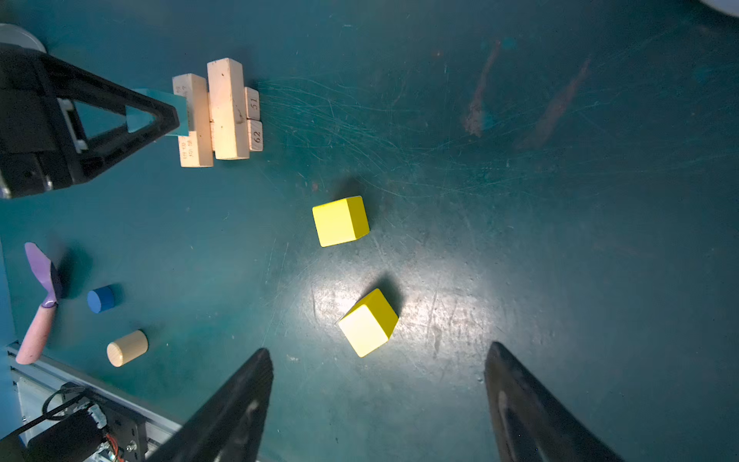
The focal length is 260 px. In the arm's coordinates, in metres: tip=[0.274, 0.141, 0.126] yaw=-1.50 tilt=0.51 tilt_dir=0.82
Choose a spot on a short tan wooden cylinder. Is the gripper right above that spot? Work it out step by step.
Short tan wooden cylinder: pixel (127, 347)
Going straight down, the gripper lands at: (422, 264)
Gap right in the image ≈ -0.361 m
Gap up in the image ≈ -0.134 m
Image right, in the arm's axes = (cos(yaw), sin(yaw)) = (cos(-1.50), sin(-1.50)) = (0.071, -0.997)
Image up, in the arm's axes = (-sin(yaw), cos(yaw)) = (0.997, 0.071)
Move = gap right * image right + gap up * image up = -0.361 * (0.071, -0.997) + (-0.134) * (0.997, 0.071) = (-0.159, 0.350) m
Goal = tip + move = (0.274, 0.141) + (-0.159, 0.350) = (0.115, 0.491) m
Distance to move = sqrt((-0.159)^2 + 0.350^2) = 0.384 m
Lined up (within 0.02 m)? 0.384 >= 0.02, so no
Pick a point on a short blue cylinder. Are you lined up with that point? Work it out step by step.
Short blue cylinder: pixel (100, 299)
Going straight down, the gripper lands at: (422, 264)
Gap right in the image ≈ -0.421 m
Gap up in the image ≈ -0.086 m
Image right, in the arm's axes = (cos(yaw), sin(yaw)) = (cos(-1.50), sin(-1.50)) = (0.071, -0.997)
Image up, in the arm's axes = (-sin(yaw), cos(yaw)) = (0.997, 0.071)
Move = gap right * image right + gap up * image up = -0.421 * (0.071, -0.997) + (-0.086) * (0.997, 0.071) = (-0.116, 0.414) m
Goal = tip + move = (0.274, 0.141) + (-0.116, 0.414) = (0.158, 0.555) m
Distance to move = sqrt((-0.116)^2 + 0.414^2) = 0.430 m
Lined up (within 0.02 m)? 0.430 >= 0.02, so no
